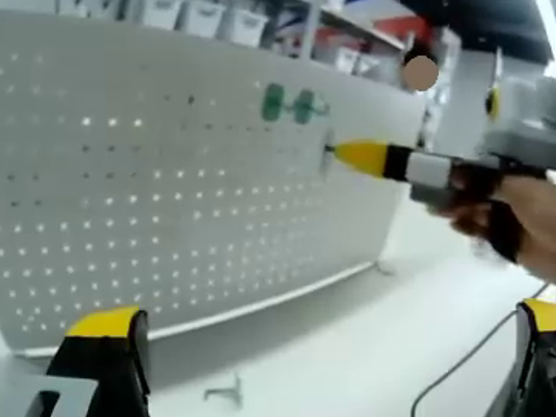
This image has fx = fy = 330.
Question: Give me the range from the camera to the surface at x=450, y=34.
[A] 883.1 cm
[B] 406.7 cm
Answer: B

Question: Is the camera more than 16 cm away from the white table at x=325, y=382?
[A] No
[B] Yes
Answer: B

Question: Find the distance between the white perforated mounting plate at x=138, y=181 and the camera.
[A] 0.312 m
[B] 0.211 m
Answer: A

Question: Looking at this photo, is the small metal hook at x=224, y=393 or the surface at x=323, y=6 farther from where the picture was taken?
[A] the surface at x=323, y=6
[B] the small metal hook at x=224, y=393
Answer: A

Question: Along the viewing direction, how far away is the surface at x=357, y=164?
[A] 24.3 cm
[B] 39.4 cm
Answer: A

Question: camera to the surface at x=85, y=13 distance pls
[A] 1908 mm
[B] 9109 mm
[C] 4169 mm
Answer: A

